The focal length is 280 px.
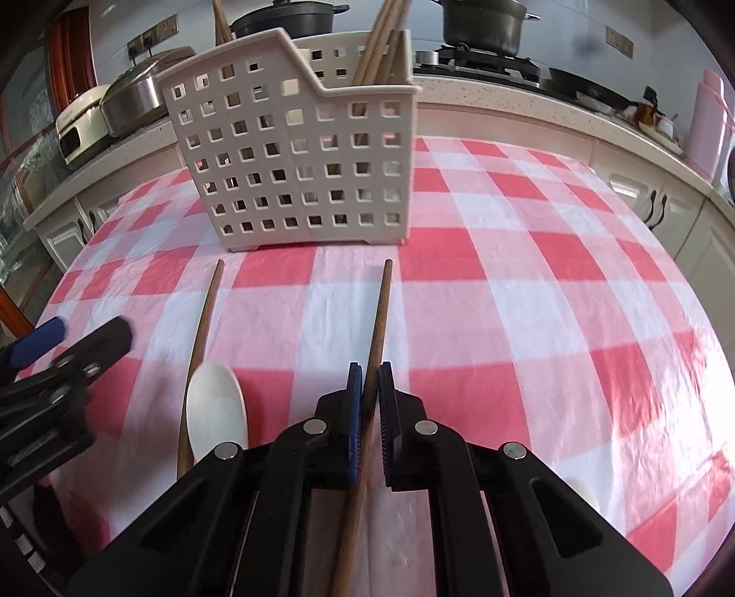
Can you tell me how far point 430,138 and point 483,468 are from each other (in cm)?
40.5

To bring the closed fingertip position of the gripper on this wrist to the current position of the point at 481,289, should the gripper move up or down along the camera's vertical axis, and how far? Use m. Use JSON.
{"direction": "up", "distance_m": 0.045}

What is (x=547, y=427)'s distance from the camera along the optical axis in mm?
107

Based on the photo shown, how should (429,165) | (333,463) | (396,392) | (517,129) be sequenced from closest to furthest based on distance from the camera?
(333,463) < (396,392) < (429,165) < (517,129)

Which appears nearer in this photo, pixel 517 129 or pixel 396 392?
pixel 396 392

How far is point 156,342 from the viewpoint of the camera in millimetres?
148

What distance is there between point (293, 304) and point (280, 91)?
121 millimetres

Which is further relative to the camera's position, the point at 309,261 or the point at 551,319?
the point at 309,261

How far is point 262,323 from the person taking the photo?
0.508 ft

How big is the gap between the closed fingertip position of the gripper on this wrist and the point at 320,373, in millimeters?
26

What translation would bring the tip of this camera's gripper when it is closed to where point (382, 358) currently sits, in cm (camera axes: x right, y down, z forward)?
(0.5, -0.9, 0.9)

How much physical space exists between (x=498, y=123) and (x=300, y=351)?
1.360 feet

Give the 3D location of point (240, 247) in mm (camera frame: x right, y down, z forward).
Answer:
(-97, -42, 196)

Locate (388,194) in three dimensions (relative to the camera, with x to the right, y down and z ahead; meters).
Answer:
(0.012, -0.066, 0.161)

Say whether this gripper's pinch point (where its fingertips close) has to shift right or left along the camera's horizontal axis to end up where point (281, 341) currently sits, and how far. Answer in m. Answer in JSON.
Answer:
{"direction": "left", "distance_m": 0.048}

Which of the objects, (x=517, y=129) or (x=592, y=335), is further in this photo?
(x=517, y=129)

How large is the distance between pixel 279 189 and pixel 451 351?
13.7cm

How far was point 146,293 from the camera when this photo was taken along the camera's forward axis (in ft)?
0.59

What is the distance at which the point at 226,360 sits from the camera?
0.14 metres

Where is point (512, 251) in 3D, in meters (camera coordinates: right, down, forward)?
(0.105, -0.038, 0.186)

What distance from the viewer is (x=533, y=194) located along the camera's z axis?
245 millimetres

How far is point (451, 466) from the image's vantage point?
0.06 meters

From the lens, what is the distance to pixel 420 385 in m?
0.13

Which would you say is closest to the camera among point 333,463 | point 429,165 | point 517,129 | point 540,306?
point 333,463

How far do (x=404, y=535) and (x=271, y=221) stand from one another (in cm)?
19.4

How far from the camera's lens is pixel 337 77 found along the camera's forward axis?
157 millimetres

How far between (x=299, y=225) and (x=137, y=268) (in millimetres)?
177
